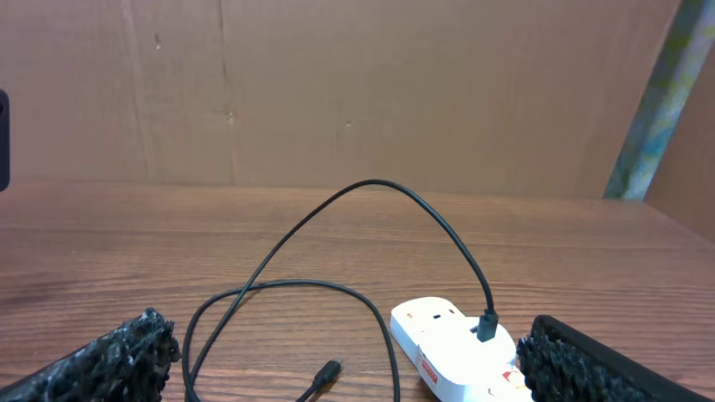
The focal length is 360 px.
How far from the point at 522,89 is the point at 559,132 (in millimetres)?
101

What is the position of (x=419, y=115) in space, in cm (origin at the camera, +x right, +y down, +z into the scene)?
(10.6, -13.7, 58.7)

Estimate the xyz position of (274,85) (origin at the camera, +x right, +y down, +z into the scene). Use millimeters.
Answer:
(-125, -179, 567)

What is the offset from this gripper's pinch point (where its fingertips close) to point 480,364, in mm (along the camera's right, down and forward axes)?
(86, 76, 148)

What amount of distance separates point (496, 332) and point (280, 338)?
0.183 m

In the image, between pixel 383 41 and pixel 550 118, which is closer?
pixel 383 41

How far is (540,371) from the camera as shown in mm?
90

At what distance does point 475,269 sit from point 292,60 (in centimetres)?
43.7

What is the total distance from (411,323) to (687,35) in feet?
2.050

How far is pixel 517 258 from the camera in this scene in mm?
463

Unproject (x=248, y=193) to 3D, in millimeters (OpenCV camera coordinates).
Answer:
(-174, -10, 600)

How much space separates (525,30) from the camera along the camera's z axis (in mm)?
540

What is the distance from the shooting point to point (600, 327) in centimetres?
35.8

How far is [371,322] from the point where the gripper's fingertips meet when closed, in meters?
0.269

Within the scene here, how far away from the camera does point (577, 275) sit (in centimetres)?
43.6

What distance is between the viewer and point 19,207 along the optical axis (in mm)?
526

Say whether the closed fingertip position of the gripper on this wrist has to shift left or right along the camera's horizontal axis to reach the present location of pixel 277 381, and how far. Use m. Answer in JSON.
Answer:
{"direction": "left", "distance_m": 0.061}

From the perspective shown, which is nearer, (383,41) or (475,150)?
(383,41)

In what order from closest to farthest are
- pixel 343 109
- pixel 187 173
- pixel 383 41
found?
pixel 383 41
pixel 343 109
pixel 187 173

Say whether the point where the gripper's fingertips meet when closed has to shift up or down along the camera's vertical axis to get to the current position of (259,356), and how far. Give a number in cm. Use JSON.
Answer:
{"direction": "down", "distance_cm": 9.9}

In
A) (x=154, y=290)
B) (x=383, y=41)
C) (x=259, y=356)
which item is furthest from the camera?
(x=383, y=41)

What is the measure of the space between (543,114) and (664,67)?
192 mm

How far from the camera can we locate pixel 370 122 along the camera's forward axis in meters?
0.592

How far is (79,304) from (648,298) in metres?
0.601

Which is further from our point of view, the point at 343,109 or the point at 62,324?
the point at 343,109

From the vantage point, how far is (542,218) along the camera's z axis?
56.9cm

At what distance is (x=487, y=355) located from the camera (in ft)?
0.813
